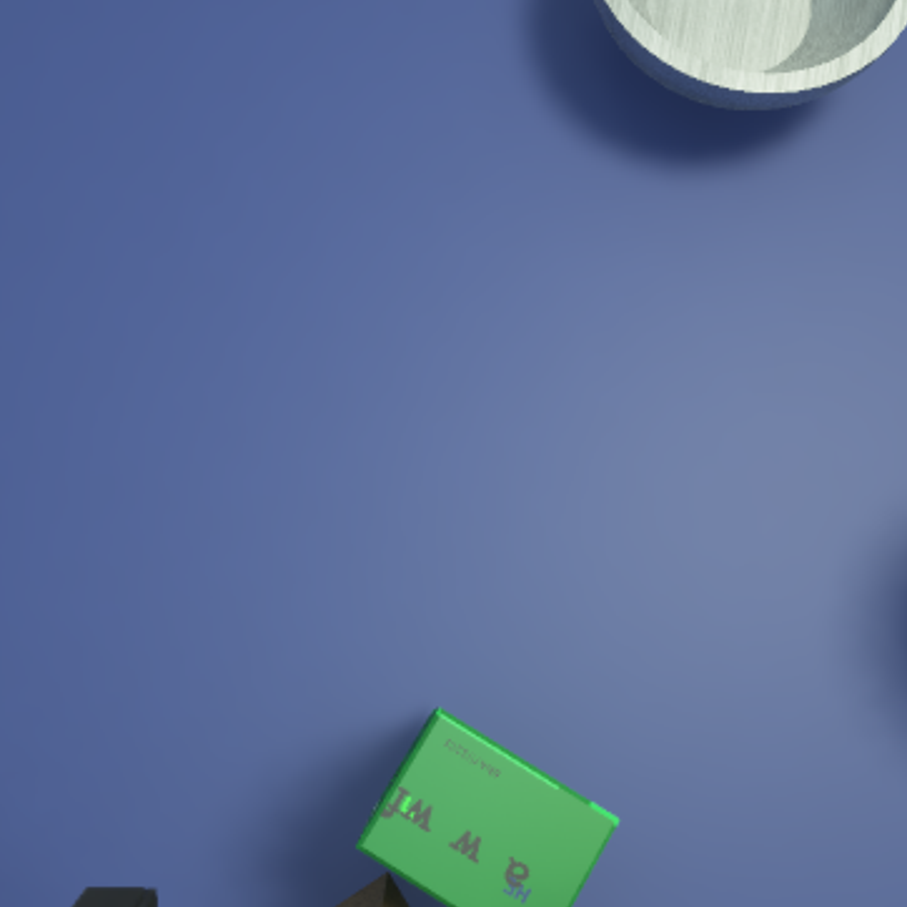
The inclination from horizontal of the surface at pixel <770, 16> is 0°.
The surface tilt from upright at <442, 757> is 90°.
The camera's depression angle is 76°.
